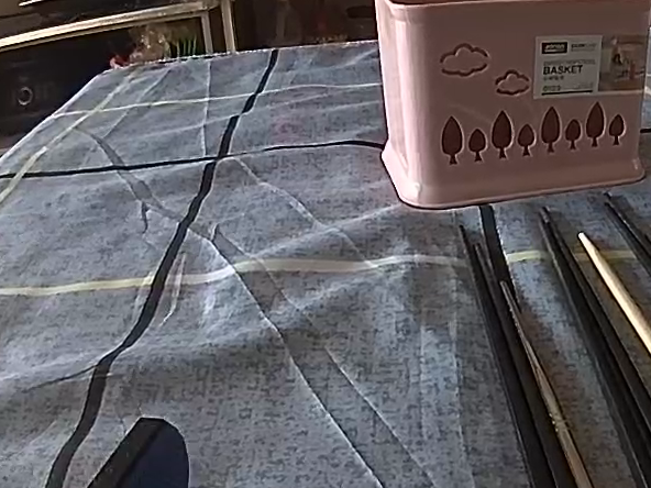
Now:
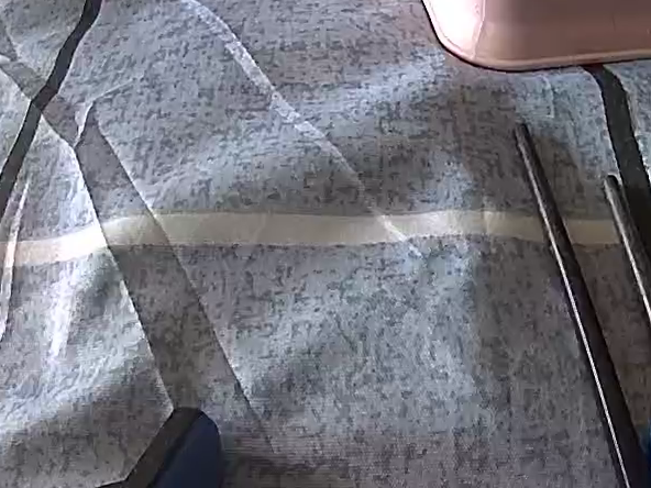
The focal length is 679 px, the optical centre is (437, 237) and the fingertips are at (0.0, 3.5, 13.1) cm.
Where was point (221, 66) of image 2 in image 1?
[287, 210]
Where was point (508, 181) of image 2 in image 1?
[428, 245]
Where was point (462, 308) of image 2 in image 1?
[402, 284]
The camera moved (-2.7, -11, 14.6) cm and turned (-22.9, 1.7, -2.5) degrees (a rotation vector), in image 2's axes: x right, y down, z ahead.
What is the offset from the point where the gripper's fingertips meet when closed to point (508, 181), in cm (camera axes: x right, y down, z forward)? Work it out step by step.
Match in image 1: (428, 245)
Lens distortion: small
Corrected for the turn = (428, 245) rotated by (22.9, -1.7, 2.5) degrees = (412, -41)
Parallax in y = -41 − 181 = -222 px
Pixels from centre = -41 − 237 = -278 px
Depth = (focal length × move down − pixels from centre × move ahead) ÷ parallax = (679 × (-11) − (-278) × 14.6) ÷ (-222) = (-7469 − (-4058.8)) ÷ (-222) = -3410.2 ÷ (-222) = 15.4 cm
Right of the camera = (x − centre x) × depth ÷ focal length = (508 − 437) × 15.4 ÷ 679 = 1.6 cm
Down from the camera = (y − centre y) × depth ÷ focal length = (181 − 237) × 15.4 ÷ 679 = -1.3 cm
From the fingertips = (right, down, depth) − fingertips = (1.6, -1.3, 15.4) − (0.0, 3.5, 13.1) = (1.6, -4.8, 2.3) cm
Between the fingers? no
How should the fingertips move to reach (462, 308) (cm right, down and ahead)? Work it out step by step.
Match in image 1: (402, 284)
Lens distortion: small
Corrected for the turn = (402, 284) rotated by (22.9, -1.7, 2.5) degrees = (383, 2)
Parallax in y = 2 − 308 = -306 px
Pixels from centre = 2 − 237 = -235 px
Depth = (focal length × move down − pixels from centre × move ahead) ÷ parallax = (679 × (-11) − (-235) × 14.6) ÷ (-306) = (-7469 − (-3431)) ÷ (-306) = -4038 ÷ (-306) = 13.2 cm
Right of the camera = (x − centre x) × depth ÷ focal length = (462 − 437) × 13.2 ÷ 679 = 0.5 cm
Down from the camera = (y − centre y) × depth ÷ focal length = (308 − 237) × 13.2 ÷ 679 = 1.4 cm
From the fingertips = (right, down, depth) − fingertips = (0.5, 1.4, 13.2) − (0.0, 3.5, 13.1) = (0.5, -2.1, 0.1) cm
Between the fingers? no
